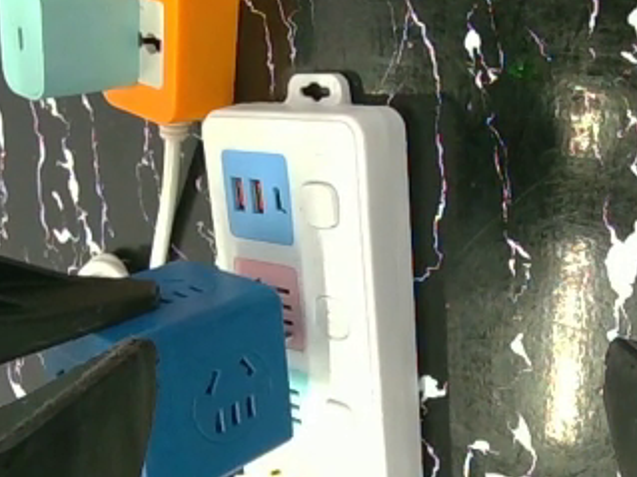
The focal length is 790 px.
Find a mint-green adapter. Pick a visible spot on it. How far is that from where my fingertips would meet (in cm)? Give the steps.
Where the fingertips would meet: at (378, 356), depth ≈ 14.9 cm
Mint-green adapter: at (66, 26), depth ≈ 27.8 cm
Forward = object depth − fingertip depth = 27.8 − 14.9 = 12.9 cm
Right of the fingertips ≈ -11.3 cm
Down from the fingertips ≈ -10.1 cm
Straight-line distance = √(forward² + right² + down²) = √(12.9² + (-11.3)² + (-10.1)²) = 19.9 cm
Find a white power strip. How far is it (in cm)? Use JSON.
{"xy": [306, 170], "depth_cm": 26.9}
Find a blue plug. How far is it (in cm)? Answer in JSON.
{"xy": [212, 326], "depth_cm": 24.1}
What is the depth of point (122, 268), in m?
0.391
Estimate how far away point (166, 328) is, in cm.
23.1
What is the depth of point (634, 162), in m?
0.232
